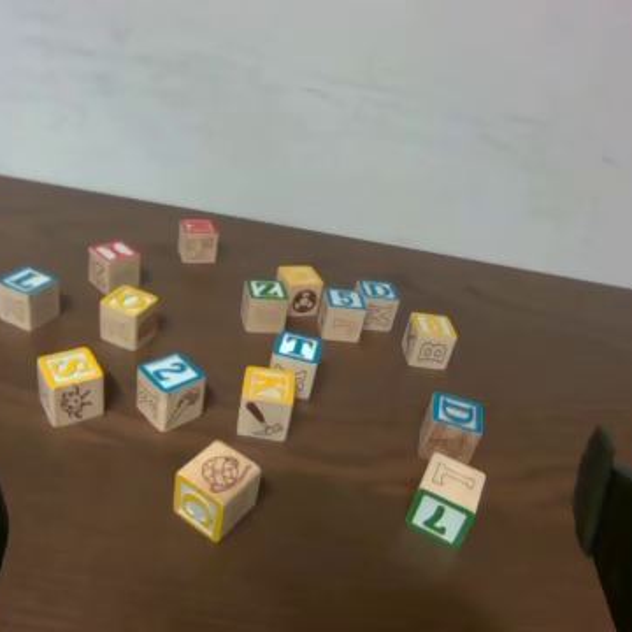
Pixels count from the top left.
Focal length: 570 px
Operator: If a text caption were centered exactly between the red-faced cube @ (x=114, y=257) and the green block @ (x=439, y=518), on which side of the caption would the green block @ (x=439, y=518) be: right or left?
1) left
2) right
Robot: 2
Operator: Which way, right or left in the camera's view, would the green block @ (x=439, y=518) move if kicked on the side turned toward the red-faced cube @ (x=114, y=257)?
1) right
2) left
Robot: 1
